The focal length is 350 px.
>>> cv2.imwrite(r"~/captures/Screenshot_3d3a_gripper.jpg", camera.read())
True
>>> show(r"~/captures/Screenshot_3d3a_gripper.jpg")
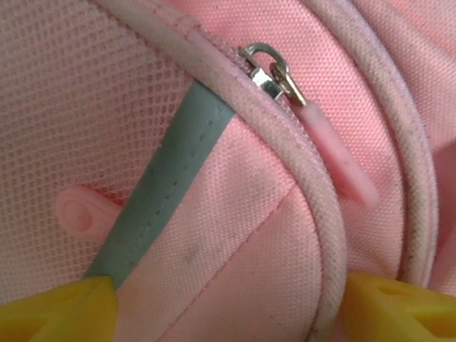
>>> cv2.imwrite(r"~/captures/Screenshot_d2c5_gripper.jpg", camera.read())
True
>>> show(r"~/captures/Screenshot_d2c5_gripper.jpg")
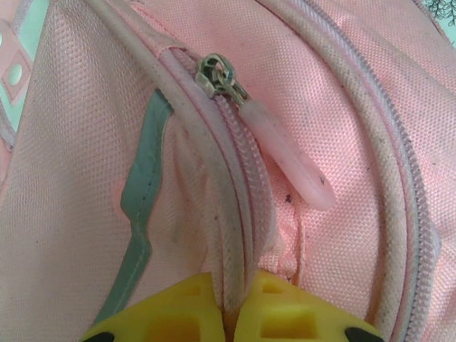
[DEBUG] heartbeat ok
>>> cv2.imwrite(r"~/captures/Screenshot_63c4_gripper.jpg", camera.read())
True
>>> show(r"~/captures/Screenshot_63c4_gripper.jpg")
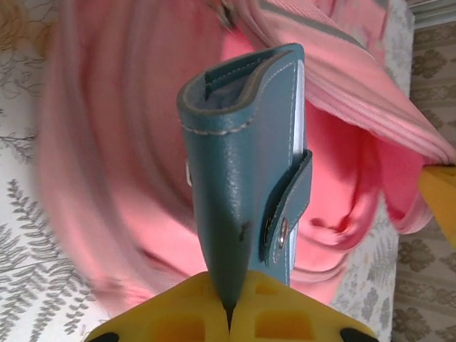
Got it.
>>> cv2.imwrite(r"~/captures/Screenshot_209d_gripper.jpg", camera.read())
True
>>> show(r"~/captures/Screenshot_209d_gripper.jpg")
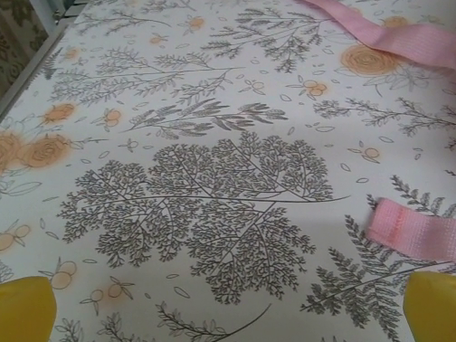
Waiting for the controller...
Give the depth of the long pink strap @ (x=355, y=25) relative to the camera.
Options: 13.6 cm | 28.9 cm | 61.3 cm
28.9 cm
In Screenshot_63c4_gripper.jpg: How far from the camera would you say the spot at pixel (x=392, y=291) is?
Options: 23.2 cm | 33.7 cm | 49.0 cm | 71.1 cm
71.1 cm
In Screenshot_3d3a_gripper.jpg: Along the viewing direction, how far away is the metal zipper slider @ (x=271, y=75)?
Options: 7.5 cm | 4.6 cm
7.5 cm
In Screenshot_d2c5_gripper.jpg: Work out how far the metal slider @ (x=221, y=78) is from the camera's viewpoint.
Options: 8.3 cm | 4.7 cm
8.3 cm
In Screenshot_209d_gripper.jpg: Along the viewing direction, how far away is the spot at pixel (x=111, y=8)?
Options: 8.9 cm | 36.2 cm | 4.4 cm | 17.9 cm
36.2 cm
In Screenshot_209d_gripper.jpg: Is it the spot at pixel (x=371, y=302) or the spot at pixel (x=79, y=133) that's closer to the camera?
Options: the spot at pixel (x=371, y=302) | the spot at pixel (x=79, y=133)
the spot at pixel (x=371, y=302)
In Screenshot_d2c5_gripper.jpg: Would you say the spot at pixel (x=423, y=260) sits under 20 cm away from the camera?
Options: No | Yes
Yes
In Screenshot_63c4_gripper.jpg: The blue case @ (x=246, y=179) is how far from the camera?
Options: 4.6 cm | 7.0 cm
7.0 cm
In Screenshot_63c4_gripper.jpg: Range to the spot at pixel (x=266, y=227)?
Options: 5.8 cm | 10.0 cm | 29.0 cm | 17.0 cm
10.0 cm
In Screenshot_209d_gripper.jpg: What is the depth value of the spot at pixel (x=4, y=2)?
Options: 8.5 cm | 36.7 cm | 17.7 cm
36.7 cm
